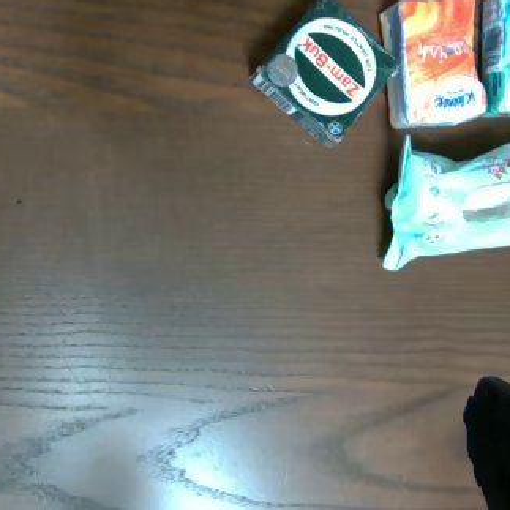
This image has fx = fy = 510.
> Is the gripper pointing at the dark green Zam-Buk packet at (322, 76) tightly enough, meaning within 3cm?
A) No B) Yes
A
